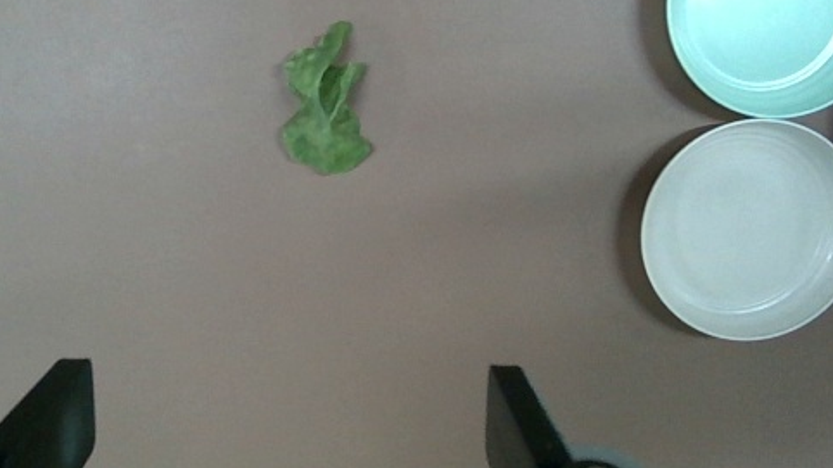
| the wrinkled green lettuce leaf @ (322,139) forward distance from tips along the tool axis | 39.1 cm |
